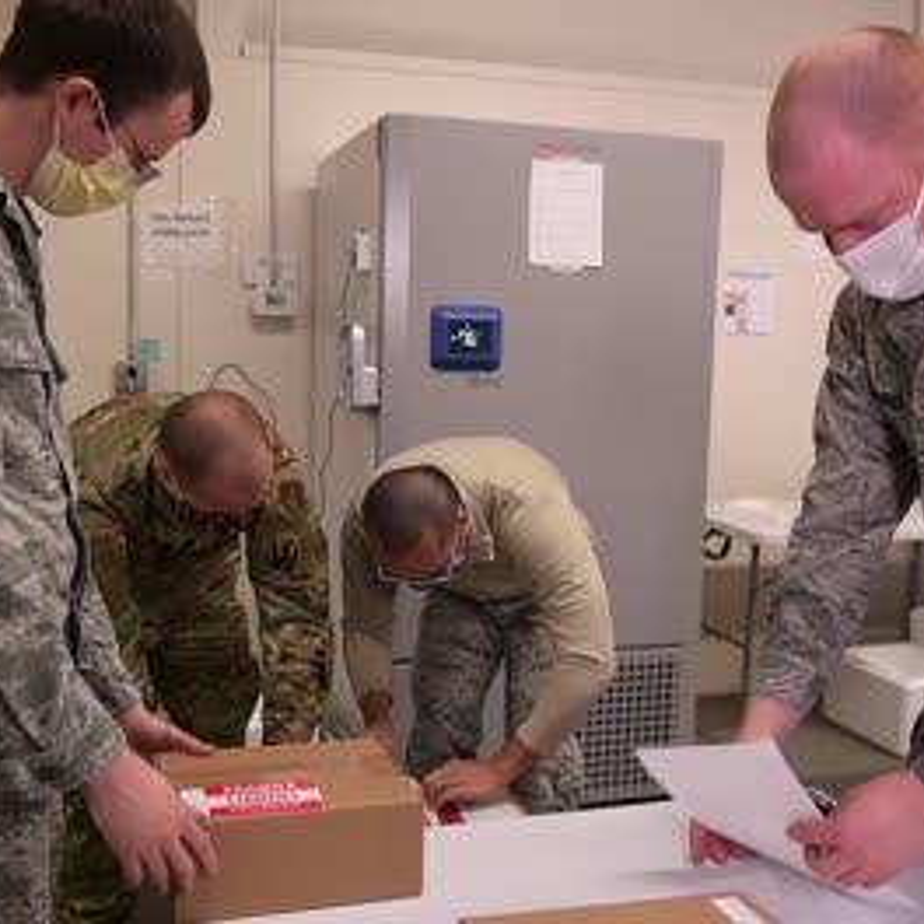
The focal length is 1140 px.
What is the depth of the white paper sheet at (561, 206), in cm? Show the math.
Opposite edges: (566, 156), (566, 270)
Physical span ≈ 27.3 cm
Span in the image = 270 - 156 = 114 px
Depth = focal length * physical span / span in the image = 1140 * 27.3 / 114 = 273.0 cm
